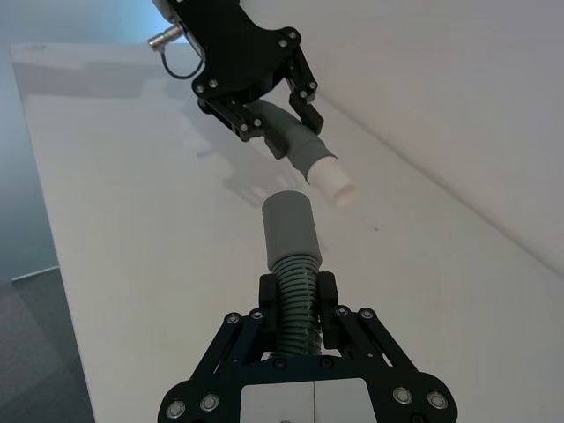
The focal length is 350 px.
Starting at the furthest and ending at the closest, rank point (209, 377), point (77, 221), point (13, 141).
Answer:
1. point (13, 141)
2. point (77, 221)
3. point (209, 377)

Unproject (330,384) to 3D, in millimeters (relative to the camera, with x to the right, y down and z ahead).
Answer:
(14, 52, 104)

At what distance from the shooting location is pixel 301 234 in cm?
16.4

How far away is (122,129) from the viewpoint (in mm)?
446

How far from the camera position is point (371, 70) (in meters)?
0.564

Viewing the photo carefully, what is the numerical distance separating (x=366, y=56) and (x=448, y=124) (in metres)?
0.179

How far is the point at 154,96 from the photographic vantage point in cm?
51.5

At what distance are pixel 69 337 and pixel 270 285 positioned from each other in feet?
3.525

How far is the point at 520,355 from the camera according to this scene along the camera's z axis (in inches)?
12.69

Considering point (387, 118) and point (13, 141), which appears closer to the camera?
point (387, 118)

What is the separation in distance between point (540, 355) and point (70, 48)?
31.04 inches

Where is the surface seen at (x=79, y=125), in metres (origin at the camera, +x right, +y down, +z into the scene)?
(-0.259, -0.109, 0.437)

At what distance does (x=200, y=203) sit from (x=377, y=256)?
201 mm

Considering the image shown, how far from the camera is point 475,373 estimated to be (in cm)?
29.7

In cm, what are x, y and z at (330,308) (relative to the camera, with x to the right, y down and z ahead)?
(2.0, 4.2, 15.0)

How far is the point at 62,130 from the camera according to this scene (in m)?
0.423

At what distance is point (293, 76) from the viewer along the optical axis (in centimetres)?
25.9

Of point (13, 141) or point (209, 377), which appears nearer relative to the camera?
point (209, 377)

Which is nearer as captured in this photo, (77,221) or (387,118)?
(77,221)

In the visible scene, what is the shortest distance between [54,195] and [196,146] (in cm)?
17.0

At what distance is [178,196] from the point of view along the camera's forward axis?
378 millimetres

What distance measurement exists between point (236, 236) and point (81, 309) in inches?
5.83

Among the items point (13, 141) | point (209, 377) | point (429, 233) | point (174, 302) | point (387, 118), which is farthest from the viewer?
point (13, 141)
